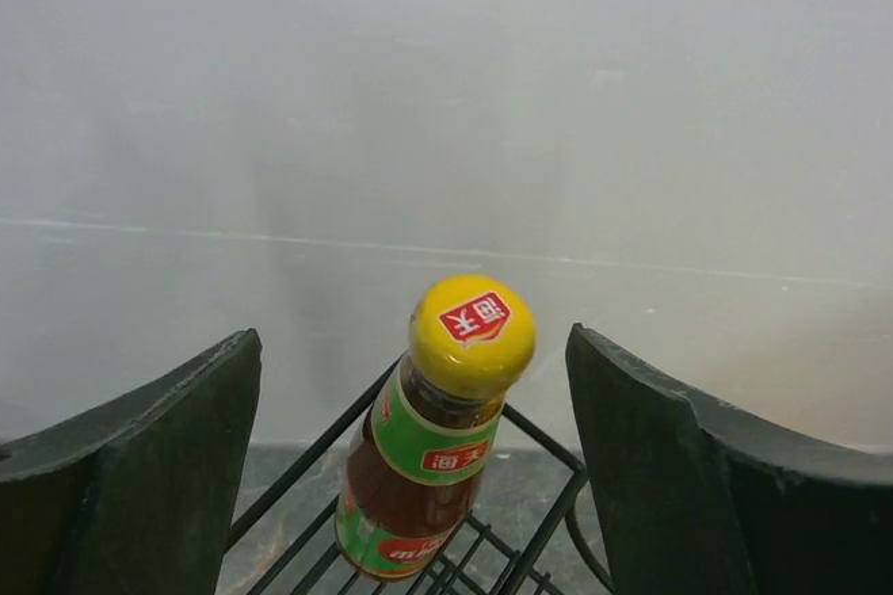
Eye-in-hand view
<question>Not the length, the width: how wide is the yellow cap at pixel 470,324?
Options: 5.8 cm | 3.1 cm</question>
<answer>3.1 cm</answer>
